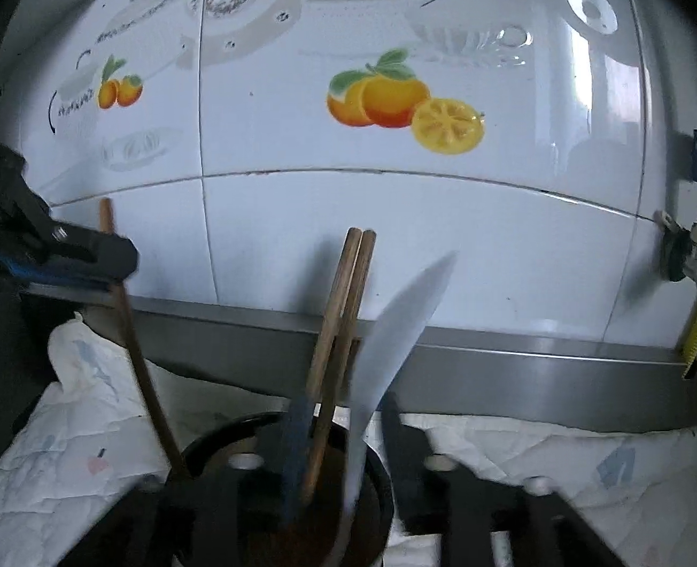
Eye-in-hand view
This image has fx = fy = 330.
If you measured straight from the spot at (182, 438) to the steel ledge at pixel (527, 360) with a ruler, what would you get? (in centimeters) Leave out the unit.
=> 30.1
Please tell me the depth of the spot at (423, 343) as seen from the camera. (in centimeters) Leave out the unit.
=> 21.9
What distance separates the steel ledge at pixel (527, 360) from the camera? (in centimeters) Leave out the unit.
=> 20.3
